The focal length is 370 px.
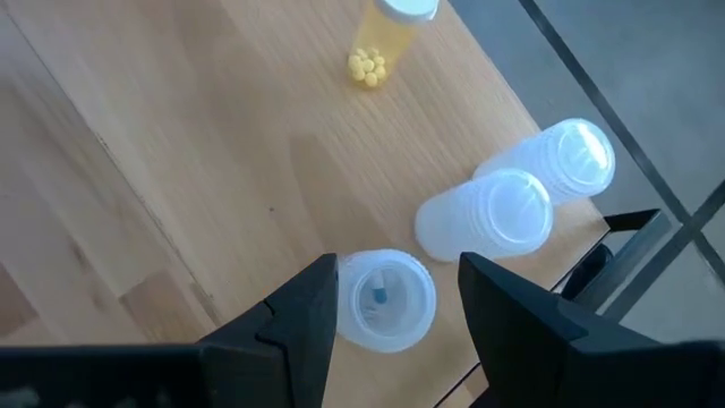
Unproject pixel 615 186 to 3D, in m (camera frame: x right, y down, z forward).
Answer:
(1.043, -0.075, 1.548)

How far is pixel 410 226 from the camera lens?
185mm

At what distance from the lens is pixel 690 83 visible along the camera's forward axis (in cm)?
179.6

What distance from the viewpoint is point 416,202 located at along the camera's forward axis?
0.188m

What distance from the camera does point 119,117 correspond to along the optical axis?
0.159m

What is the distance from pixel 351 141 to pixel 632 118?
1925 millimetres

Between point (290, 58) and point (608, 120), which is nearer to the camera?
point (290, 58)

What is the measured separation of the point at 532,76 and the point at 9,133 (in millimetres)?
1655

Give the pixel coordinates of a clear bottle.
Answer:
(385, 297)

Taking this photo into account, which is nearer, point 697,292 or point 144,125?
point 144,125

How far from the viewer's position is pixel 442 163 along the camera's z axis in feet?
0.641

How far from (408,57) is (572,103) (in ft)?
5.401

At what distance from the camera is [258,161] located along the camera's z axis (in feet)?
0.563

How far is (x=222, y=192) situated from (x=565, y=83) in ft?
5.774

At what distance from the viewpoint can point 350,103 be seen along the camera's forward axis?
0.619 ft

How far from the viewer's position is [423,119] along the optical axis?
197 mm

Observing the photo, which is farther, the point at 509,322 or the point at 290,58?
the point at 290,58

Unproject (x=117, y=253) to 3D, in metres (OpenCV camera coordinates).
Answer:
(-0.193, 0.038, 0.279)
